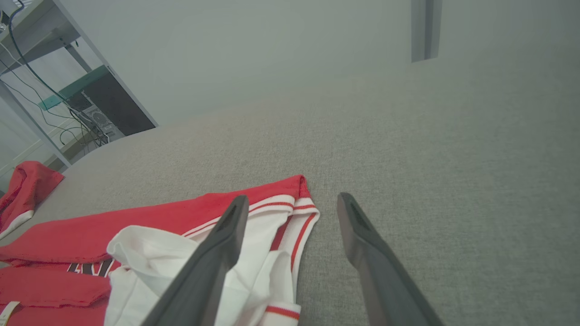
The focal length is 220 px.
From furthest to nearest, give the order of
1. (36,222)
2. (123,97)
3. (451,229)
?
1. (123,97)
2. (36,222)
3. (451,229)

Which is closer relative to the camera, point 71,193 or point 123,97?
point 71,193

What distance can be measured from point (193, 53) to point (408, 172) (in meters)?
0.760

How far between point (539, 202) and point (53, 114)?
10.822 feet

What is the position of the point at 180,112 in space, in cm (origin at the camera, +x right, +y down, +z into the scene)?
(-43.0, -27.5, 88.3)

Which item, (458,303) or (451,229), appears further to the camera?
(451,229)

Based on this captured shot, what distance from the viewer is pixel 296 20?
0.576 metres

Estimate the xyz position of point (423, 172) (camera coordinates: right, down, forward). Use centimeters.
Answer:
(10.8, -0.8, 17.8)

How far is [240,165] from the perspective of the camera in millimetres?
265

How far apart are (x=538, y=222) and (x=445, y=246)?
0.058 meters

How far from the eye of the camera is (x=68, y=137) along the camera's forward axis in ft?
7.592

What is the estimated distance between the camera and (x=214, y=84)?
76.4 centimetres

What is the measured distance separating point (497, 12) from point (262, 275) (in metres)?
0.743

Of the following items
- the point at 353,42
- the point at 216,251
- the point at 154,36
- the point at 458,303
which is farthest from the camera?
the point at 154,36

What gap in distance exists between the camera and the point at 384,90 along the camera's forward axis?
286mm

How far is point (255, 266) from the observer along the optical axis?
0.470 ft

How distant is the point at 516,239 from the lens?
12.8cm

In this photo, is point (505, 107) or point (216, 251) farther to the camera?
point (505, 107)

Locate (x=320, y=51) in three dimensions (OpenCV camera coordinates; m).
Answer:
(0.087, -0.366, 0.619)

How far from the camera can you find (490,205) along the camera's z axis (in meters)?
0.145

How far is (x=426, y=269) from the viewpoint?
0.440 feet

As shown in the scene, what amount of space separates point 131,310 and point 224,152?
0.647 ft

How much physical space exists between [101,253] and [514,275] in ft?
1.139
